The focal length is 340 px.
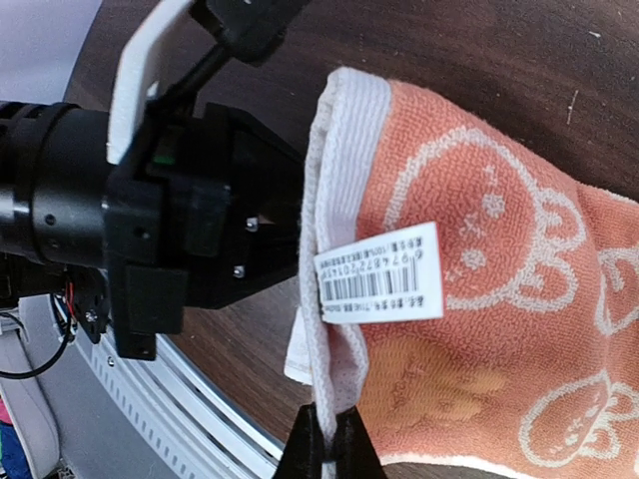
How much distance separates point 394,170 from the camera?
8.1 centimetres

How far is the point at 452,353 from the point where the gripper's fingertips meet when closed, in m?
0.042

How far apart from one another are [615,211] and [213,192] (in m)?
0.143

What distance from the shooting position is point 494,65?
0.129 meters

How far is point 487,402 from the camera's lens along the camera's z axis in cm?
9.5

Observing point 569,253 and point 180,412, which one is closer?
point 569,253

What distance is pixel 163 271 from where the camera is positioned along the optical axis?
2.97 inches

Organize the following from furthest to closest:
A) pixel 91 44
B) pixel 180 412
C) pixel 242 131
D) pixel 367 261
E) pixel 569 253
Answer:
pixel 91 44
pixel 180 412
pixel 242 131
pixel 569 253
pixel 367 261

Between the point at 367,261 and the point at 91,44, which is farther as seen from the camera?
the point at 91,44

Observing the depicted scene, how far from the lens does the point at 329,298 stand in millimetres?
72

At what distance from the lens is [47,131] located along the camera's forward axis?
0.078 metres

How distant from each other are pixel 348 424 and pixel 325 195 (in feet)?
0.189

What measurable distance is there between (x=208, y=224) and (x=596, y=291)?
0.384ft

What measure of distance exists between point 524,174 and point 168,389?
271 millimetres

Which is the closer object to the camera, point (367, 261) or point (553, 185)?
point (367, 261)

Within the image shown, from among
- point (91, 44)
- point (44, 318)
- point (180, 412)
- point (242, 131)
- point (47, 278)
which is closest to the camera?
point (242, 131)

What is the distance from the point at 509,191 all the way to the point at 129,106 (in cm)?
10.5

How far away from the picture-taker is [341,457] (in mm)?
67

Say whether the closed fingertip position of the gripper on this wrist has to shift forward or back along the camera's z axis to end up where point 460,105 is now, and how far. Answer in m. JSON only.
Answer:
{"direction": "forward", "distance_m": 0.046}

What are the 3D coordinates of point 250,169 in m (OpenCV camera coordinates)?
(-0.022, -0.020, 0.096)

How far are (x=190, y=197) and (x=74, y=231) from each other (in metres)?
0.047

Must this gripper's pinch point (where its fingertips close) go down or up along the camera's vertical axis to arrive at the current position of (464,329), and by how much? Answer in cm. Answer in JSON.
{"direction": "up", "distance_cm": 2.7}

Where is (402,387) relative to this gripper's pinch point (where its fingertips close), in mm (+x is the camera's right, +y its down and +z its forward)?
(24, -6, 9)

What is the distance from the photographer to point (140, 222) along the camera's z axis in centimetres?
6.6

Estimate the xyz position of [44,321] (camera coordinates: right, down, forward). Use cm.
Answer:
(-39.5, 11.9, 35.3)

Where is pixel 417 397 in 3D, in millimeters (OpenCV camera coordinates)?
(31, 54, 102)

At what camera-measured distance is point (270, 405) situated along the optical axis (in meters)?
0.190
